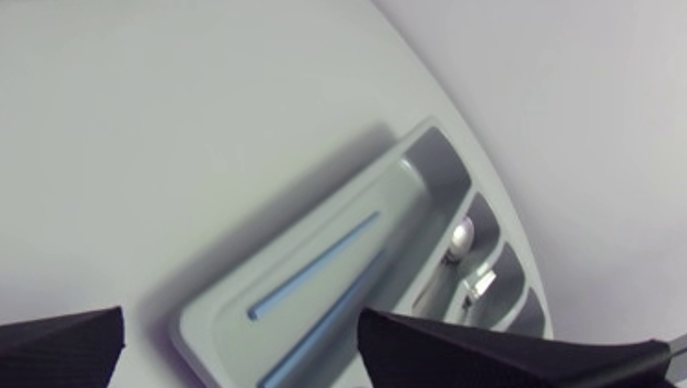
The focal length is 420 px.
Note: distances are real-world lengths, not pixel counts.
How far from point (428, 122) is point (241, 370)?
31.1 cm

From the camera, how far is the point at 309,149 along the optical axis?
1.174 ft

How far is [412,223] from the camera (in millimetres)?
416

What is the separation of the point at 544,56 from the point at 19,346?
0.763 m

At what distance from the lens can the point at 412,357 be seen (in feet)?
0.267

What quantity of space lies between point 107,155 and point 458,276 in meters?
0.333

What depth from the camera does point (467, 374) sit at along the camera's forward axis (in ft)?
0.210

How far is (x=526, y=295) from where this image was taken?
430mm

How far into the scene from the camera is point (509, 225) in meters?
0.654

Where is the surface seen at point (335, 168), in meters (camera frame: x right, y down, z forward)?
(-0.007, -0.023, 0.372)

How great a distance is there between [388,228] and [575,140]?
491 millimetres

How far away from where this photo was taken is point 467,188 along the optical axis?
0.428 metres

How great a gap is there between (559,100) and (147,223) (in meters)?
0.686

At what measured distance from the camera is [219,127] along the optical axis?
29.4 centimetres

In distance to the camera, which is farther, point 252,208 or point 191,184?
point 252,208

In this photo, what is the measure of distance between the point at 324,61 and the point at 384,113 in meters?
0.097

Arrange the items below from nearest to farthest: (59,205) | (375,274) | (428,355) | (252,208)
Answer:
(428,355) → (59,205) → (252,208) → (375,274)

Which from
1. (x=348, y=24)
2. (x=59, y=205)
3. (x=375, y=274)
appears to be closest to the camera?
(x=59, y=205)

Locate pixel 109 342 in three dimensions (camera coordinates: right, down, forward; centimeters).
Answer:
(-5.6, 3.7, 8.5)

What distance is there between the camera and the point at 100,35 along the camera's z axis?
0.253 metres

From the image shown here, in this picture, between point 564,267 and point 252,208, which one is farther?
point 564,267

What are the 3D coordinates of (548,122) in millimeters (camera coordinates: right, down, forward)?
(372, -127, 679)

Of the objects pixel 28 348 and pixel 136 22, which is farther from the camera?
pixel 136 22
